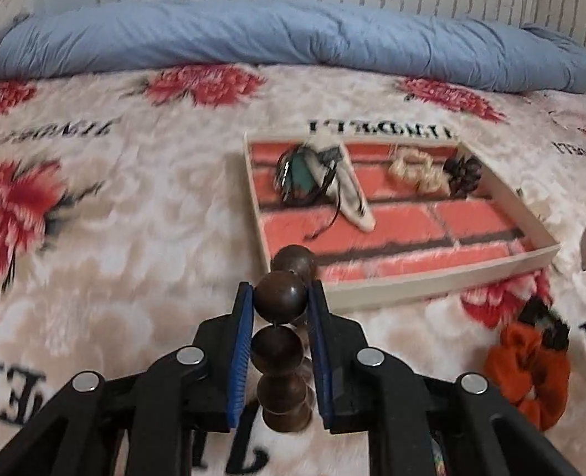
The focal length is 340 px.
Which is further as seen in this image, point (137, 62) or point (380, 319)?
point (137, 62)

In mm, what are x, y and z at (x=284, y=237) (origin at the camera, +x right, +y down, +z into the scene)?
(-8, -1, 322)

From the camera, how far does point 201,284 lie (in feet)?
0.899

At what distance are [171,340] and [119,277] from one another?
0.081 meters

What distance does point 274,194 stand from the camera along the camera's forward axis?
0.368 meters

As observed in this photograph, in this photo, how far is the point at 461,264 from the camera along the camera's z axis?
31.8 centimetres

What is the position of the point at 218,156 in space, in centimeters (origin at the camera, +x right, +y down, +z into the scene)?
(-9.3, -10.1, 41.3)

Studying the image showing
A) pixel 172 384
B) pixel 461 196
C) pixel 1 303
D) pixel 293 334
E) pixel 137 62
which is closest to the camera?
pixel 172 384

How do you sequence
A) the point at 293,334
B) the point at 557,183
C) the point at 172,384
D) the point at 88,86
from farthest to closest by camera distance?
1. the point at 88,86
2. the point at 557,183
3. the point at 293,334
4. the point at 172,384

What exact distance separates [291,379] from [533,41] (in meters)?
1.257

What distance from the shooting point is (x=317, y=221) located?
344 millimetres

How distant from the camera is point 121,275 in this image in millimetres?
269

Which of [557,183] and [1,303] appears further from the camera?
[557,183]

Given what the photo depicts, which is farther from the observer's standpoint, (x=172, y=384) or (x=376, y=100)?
(x=376, y=100)

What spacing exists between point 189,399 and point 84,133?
0.529m

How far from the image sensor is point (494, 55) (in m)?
0.786

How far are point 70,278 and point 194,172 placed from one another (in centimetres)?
19.5

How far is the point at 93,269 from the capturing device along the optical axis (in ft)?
0.876

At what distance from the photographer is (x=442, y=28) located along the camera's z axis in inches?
32.29

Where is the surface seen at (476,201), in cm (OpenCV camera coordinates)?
(24.4, -4.4, 40.7)

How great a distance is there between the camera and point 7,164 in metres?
0.372

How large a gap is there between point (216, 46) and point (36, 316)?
708 millimetres

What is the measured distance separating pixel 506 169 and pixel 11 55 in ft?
3.901
